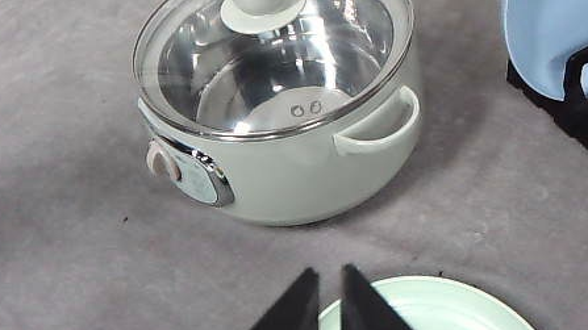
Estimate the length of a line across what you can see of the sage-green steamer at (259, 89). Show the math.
True size ≈ 23.0 cm
Opposite edges: (137, 103), (416, 72)
Size in the image = sqrt((416 - 137)^2 + (103 - 72)^2) = 281 px
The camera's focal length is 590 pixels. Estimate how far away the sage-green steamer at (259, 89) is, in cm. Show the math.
Depth = focal length * true size / size in the image = 590 * 23.0 / 281 = 48.3 cm
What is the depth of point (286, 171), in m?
0.456
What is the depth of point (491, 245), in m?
0.495
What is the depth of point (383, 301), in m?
0.096
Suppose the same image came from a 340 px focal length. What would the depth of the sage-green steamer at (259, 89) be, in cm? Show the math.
Depth = focal length * true size / size in the image = 340 * 23.0 / 281 = 27.8 cm
